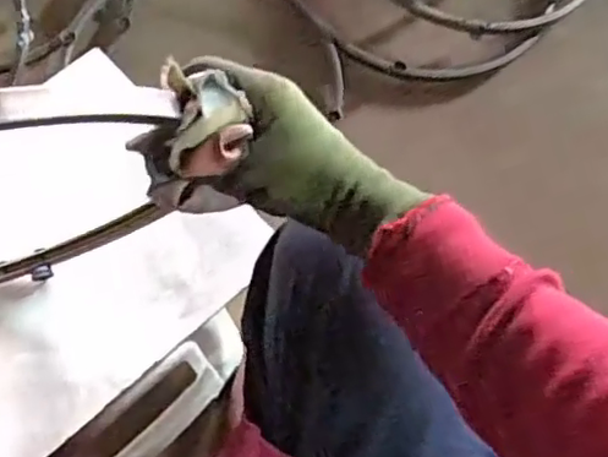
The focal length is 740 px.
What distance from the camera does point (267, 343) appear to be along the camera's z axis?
22.00 inches

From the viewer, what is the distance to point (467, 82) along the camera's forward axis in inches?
47.58

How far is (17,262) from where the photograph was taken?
620mm

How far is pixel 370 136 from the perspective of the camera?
1.38 meters

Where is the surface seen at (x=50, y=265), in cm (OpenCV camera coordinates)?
(-22.5, 3.3, 63.4)

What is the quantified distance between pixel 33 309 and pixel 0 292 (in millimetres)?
32

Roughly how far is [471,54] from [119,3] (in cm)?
53.5

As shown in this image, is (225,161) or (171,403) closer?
(225,161)

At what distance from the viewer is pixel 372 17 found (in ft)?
3.65

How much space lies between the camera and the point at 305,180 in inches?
15.37

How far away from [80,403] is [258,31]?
0.69 metres

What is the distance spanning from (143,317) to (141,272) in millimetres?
44

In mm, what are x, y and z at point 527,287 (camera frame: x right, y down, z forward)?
(98, 25, 346)

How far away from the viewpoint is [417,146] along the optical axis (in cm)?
148.3

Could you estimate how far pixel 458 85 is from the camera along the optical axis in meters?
1.20

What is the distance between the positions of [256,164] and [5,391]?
33.9 centimetres

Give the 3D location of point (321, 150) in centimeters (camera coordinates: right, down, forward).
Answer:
(0.8, -4.1, 38.7)

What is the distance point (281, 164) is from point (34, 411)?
0.34 metres

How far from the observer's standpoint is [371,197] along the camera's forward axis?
0.38 m
